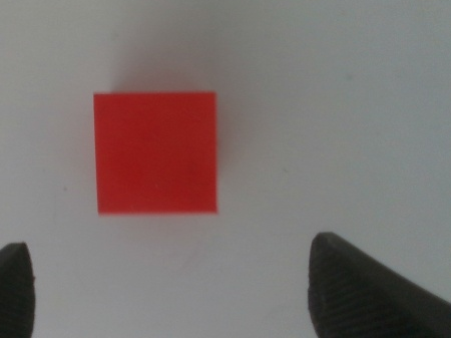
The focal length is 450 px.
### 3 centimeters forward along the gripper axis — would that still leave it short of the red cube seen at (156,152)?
Yes.

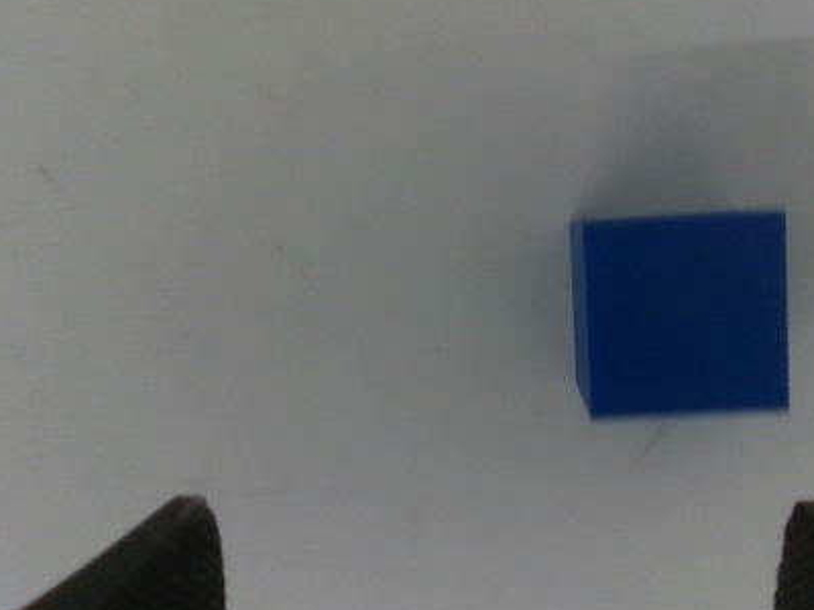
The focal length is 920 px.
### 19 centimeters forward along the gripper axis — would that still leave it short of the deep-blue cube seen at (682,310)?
No.

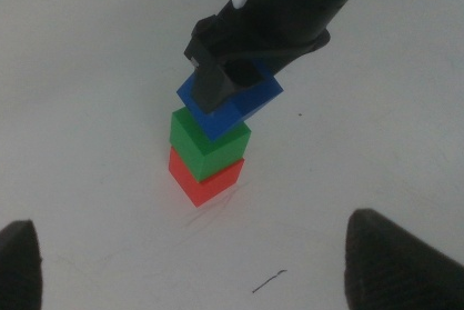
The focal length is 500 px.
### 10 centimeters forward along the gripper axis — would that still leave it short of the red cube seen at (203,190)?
Yes.

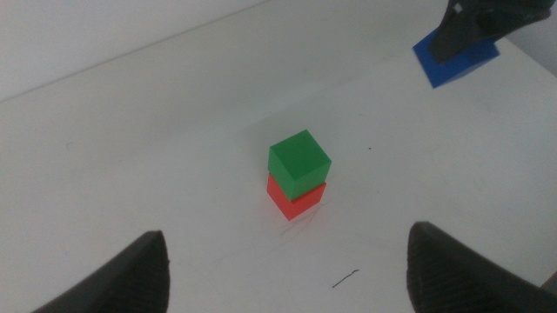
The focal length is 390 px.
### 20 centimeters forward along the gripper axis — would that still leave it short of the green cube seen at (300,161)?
Yes.

